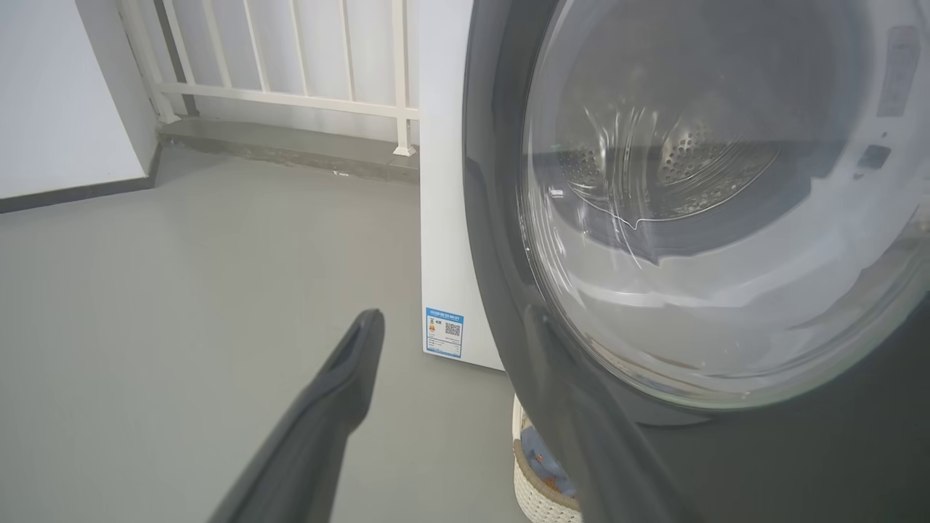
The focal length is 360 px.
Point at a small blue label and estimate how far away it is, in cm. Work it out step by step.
Position in the image: (444, 322)
Edges: (426, 332), (462, 334)
Apparent size = sqrt((462 - 426)^2 + (334 - 332)^2) = 36 px
Real size ≈ 6.1 cm
Distance = focal length * real size / apparent size = 360 * 6.1 / 36 = 61.0 cm
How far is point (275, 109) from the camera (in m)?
1.29
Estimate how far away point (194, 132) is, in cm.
125.7
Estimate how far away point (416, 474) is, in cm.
49.1
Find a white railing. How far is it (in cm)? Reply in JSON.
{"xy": [395, 111], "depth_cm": 113.4}
